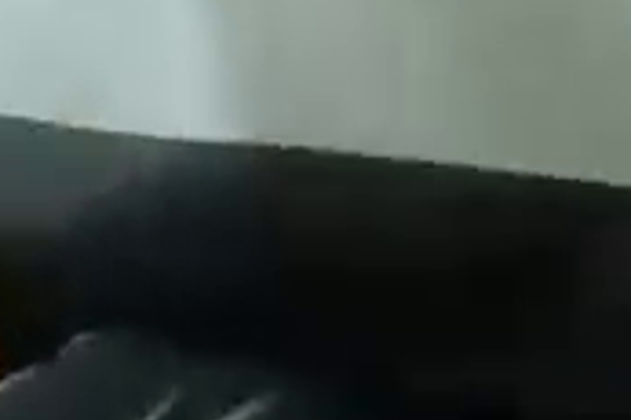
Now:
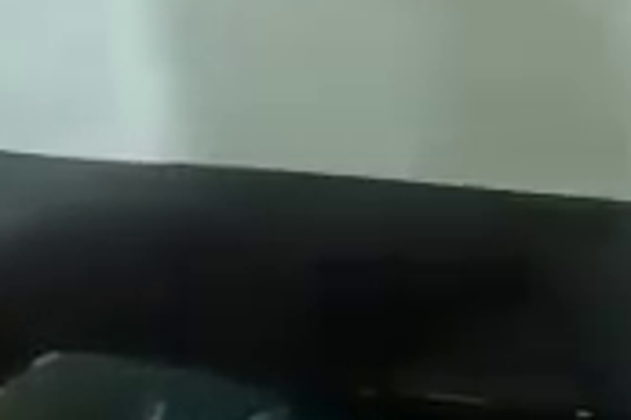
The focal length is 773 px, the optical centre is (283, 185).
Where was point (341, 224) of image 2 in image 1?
[378, 208]
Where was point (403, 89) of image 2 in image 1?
[444, 71]
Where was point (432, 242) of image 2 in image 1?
[462, 229]
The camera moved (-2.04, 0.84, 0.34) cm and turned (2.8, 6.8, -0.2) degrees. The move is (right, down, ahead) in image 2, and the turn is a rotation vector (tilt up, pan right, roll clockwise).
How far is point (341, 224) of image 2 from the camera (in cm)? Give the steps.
Same point in image 1: (378, 208)
Lens distortion: small
With the camera's turn undone = (378, 208) rotated by (-2.8, -6.8, 0.2) degrees = (286, 246)
Parallax in x = 286 - 341 = -55 px
Pixels from centre = 286 - 283 = 3 px
Depth = (focal length × move right - pixels from centre × move ahead) / parallax = (773 × (-2.04) - 3 × 0.34) / (-55) = (-1576.92 - 1.02) / (-55) = -1577.94 / (-55) = 28.7 cm
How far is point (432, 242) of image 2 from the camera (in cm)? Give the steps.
Same point in image 1: (462, 229)
Lens distortion: small
With the camera's turn undone = (462, 229) rotated by (-2.8, -6.8, 0.2) degrees = (368, 266)
Parallax in x = 368 - 432 = -64 px
Pixels from centre = 368 - 283 = 85 px
Depth = (focal length × move right - pixels from centre × move ahead) / parallax = (773 × (-2.04) - 85 × 0.34) / (-64) = (-1576.92 - 28.9) / (-64) = -1605.82 / (-64) = 25.1 cm
